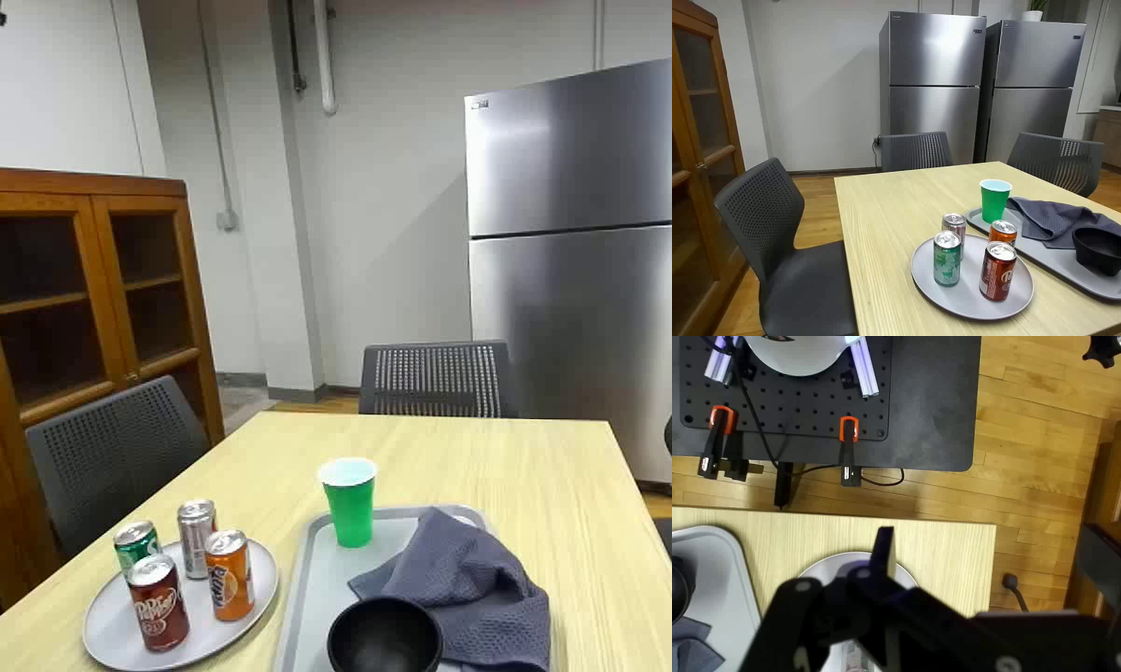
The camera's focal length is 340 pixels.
depth reading for the black robot stand near (928, 406): 55.6 centimeters.
depth at point (946, 590): 65.6 centimeters.
point (939, 356) z-depth: 54.8 centimeters.
measured distance point (881, 383) to the black robot stand near (928, 406): 8.4 centimeters.
point (1003, 368) distance from lens: 131.2 centimeters.
